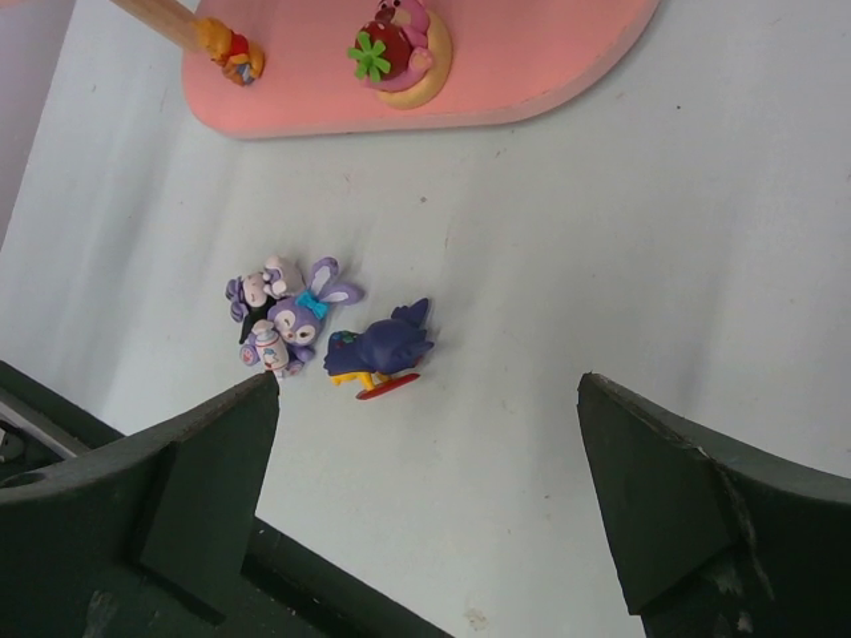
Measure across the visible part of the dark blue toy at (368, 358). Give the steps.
True size ~ 6.1 cm
Endpoints: (330, 374), (425, 336)
Size in pixels = sqrt((425 - 330)**2 + (374 - 336)**2) = 102 px
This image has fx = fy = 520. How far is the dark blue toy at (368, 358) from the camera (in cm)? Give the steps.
Distance = focal length * true size / size in pixels = 520 * 6.1 / 102 = 31.1 cm
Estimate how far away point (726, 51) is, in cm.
26.9
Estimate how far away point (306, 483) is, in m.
0.358
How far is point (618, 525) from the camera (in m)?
0.116
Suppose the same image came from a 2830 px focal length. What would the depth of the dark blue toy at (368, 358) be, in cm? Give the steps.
Distance = focal length * true size / size in pixels = 2830 * 6.1 / 102 = 169.2 cm
